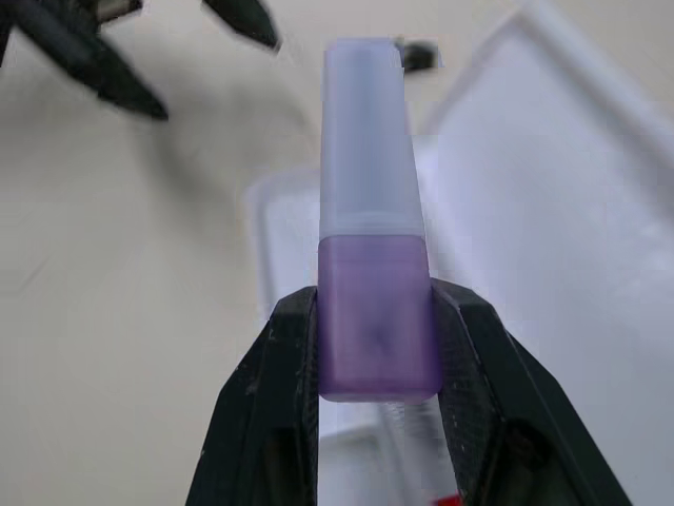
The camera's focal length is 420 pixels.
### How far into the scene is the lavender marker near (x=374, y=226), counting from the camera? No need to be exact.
10 centimetres.

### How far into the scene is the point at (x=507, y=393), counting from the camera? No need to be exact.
6 centimetres.

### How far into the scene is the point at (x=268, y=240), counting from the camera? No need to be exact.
22 centimetres.

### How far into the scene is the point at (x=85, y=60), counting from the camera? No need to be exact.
15 centimetres.

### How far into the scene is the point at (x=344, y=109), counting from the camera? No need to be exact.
12 centimetres.

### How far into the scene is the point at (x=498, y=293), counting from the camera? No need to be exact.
17 centimetres.

